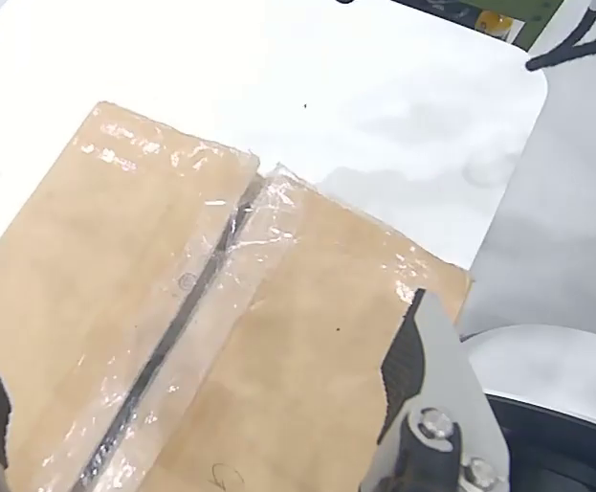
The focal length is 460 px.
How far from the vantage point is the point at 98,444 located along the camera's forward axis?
0.647 feet

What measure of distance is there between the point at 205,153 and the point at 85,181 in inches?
2.90

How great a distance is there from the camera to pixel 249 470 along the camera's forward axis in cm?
20.6

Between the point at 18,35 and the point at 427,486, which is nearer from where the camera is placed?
the point at 427,486

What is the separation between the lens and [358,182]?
0.46 m

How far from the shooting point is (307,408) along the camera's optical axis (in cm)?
22.0

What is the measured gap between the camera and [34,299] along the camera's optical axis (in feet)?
0.73

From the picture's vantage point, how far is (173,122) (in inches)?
18.43

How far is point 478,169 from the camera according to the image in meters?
0.48

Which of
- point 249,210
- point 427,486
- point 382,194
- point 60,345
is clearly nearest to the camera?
point 427,486

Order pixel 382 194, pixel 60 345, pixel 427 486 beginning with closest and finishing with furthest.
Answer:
pixel 427 486 < pixel 60 345 < pixel 382 194

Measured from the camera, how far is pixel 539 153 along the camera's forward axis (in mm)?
1294

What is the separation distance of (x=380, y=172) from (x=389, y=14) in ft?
0.63

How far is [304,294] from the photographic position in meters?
0.24

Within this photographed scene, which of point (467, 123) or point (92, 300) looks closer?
point (92, 300)

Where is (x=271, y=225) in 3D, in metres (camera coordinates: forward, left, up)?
(0.255, 0.015, 0.011)

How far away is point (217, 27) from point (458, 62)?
25.5 cm

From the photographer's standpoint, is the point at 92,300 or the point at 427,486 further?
the point at 92,300

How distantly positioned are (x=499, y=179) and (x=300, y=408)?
34.3 cm

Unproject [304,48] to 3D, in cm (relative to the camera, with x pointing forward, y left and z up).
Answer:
(51.3, -0.6, 21.1)

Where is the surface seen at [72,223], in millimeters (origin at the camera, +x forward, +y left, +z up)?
(243, 128, 14)

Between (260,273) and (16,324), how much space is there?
0.440 ft

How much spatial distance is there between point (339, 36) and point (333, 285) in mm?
369
